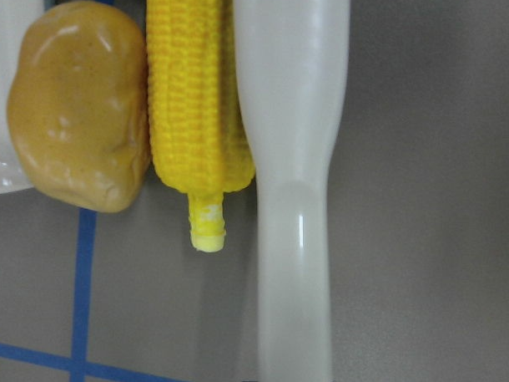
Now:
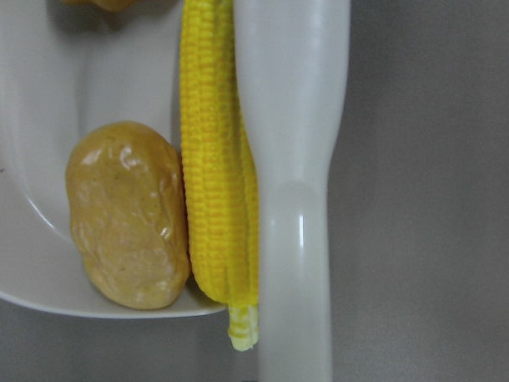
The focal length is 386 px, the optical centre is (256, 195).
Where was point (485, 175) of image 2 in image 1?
hidden
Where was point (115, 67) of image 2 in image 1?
out of view
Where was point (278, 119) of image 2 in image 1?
moved
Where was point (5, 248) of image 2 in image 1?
out of view
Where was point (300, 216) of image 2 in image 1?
moved
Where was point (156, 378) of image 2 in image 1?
out of view
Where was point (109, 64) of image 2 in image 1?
out of view
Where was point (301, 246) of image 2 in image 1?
moved
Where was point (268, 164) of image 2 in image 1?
moved
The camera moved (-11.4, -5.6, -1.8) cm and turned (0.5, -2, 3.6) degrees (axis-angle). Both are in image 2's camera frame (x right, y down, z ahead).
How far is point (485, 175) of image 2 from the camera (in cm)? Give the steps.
In image 1: hidden, so can't triangulate
Depth ~ 21.2 cm
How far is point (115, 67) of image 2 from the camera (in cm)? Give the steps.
In image 1: out of view, so can't triangulate
Depth ~ 21.7 cm
